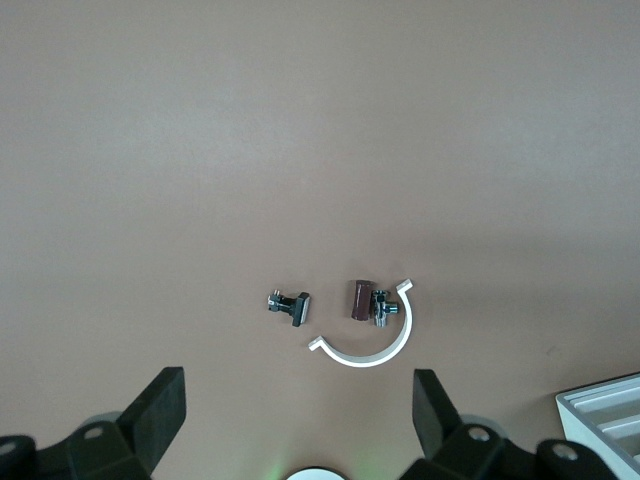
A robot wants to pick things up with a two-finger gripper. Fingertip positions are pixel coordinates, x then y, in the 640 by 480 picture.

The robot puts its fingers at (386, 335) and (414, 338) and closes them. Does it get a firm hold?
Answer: Yes

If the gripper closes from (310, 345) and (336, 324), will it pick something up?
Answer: No

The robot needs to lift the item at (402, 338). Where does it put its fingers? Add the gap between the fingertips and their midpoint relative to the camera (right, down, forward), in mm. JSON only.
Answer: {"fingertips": [[374, 346], [389, 363]], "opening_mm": 40, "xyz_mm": [99, 187, 653]}

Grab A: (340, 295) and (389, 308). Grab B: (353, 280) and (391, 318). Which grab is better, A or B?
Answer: B

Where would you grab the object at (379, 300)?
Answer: [[349, 293], [396, 316]]

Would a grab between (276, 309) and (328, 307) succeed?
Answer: No

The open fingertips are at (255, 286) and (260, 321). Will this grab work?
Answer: No

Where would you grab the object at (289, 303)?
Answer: [[288, 325], [301, 286]]

